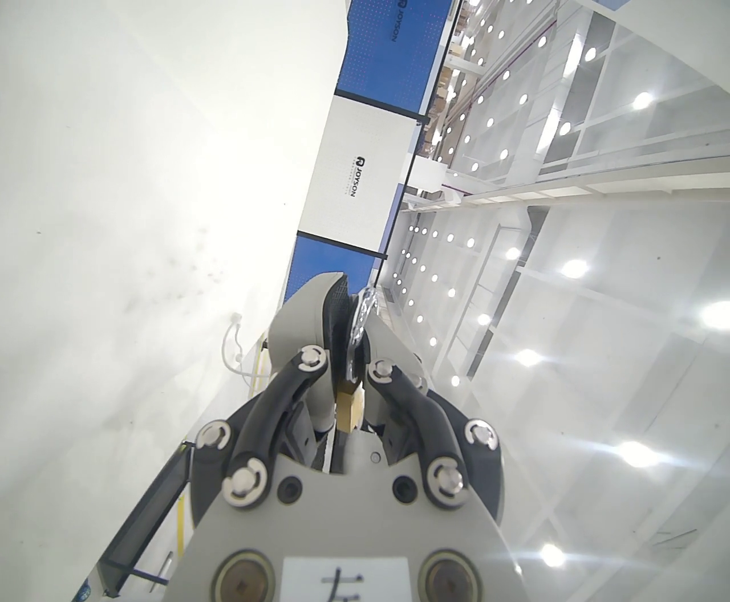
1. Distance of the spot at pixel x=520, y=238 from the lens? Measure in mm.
about 5476 mm
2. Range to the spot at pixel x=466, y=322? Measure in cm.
about 627.1 cm
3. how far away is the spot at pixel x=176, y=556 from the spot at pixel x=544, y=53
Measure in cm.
about 917.5 cm
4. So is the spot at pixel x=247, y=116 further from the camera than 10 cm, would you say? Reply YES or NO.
YES
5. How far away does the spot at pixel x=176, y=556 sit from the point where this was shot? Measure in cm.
about 214.5 cm
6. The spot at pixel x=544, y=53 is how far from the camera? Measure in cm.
about 484.6 cm
